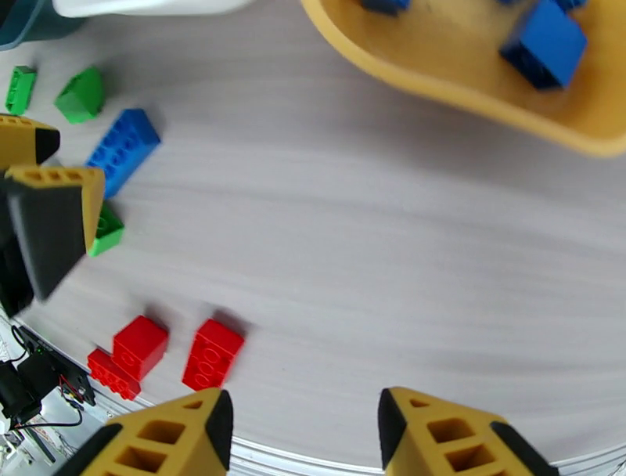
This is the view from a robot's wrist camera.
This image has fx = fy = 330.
For this image, is the camera closer to point x=124, y=91 or not, when compared with point x=186, y=326? (Y/N)
Y
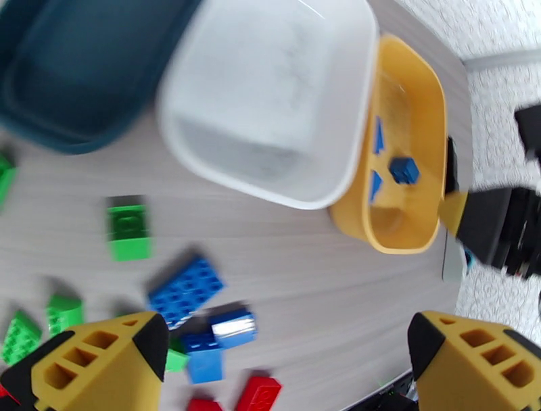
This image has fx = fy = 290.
For this image, is the camera closer to point x=362, y=136 or not, when compared with point x=137, y=219? (Y/N)
N
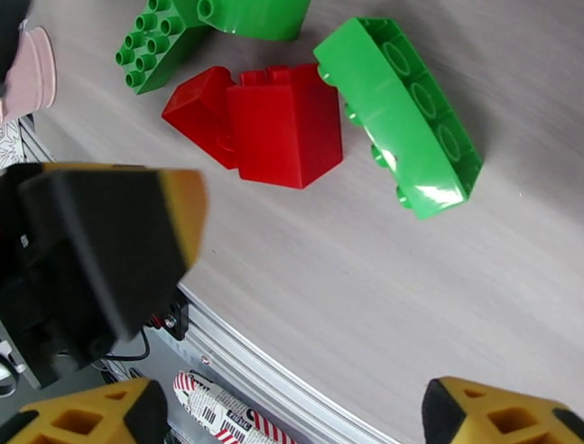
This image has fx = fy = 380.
For this image, is the camera closer to point x=494, y=382 or not, when compared with point x=127, y=301? (Y/N)
N
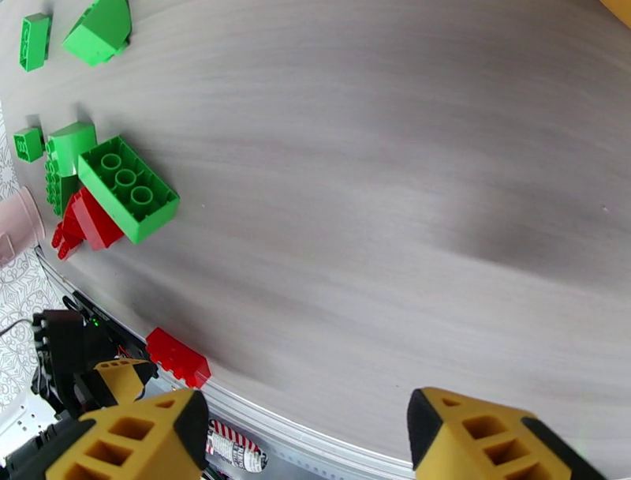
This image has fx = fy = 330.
For this image, is the camera closer to point x=332, y=457 or not, when compared with point x=336, y=312? (Y/N)
N
